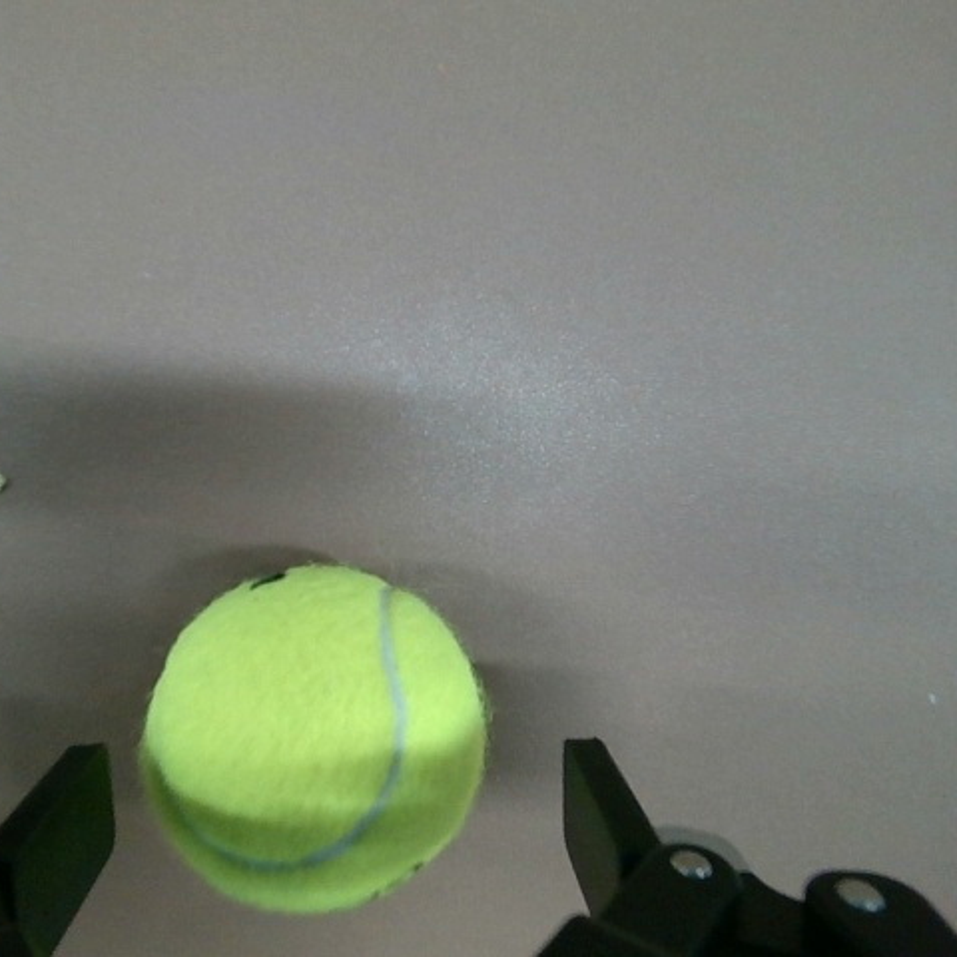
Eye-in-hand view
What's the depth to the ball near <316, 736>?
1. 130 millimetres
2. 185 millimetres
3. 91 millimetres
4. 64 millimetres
1.
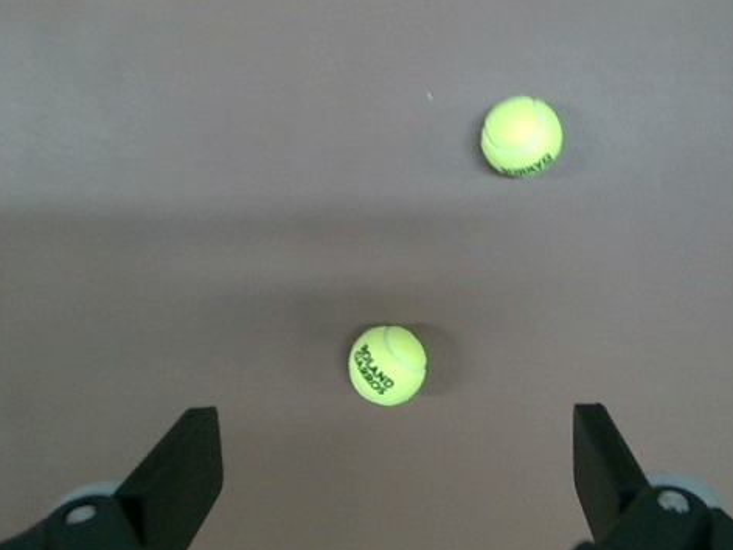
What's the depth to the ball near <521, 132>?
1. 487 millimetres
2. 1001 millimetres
1.
